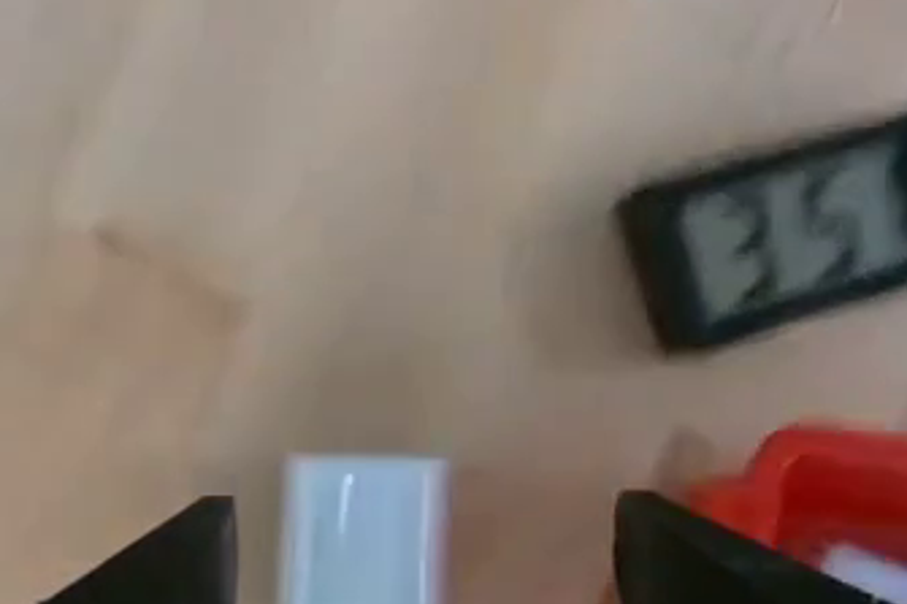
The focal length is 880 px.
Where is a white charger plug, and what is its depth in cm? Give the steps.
Position in the image: (361, 556)
Endpoints: (280, 559), (445, 559)
Span in pixels = 445 - 280 = 165 px
Real span ≈ 2.9 cm
Distance = focal length × real span / span in pixels = 880 × 2.9 / 165 = 15.5 cm
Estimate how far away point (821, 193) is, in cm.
17.1
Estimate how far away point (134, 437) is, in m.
0.175
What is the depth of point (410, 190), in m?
0.178
